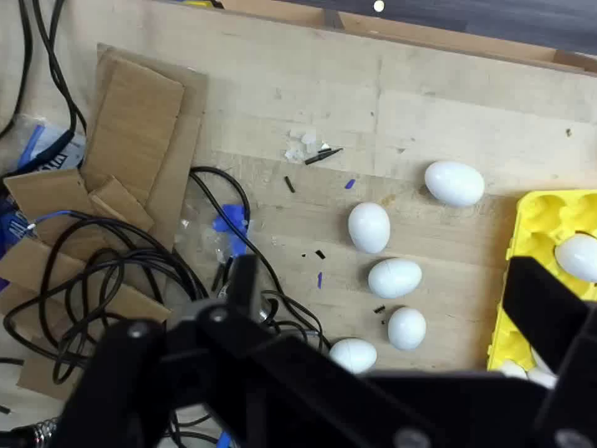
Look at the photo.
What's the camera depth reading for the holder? 520 mm.
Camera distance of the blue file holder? The camera can't see the blue file holder from here.
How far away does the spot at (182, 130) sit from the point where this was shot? 465 mm.
